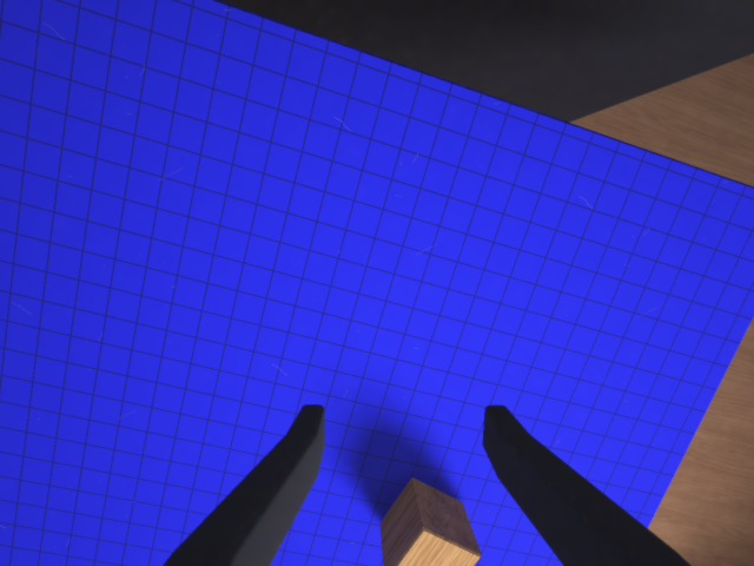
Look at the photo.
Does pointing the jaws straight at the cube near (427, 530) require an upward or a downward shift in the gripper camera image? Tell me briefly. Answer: That's a move down.
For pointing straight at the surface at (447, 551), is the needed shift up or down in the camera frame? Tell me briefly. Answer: Move the hand down.
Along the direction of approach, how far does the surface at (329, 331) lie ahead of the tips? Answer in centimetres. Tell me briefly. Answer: Estimated 16.2 cm.
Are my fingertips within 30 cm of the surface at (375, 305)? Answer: yes
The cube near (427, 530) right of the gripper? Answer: yes
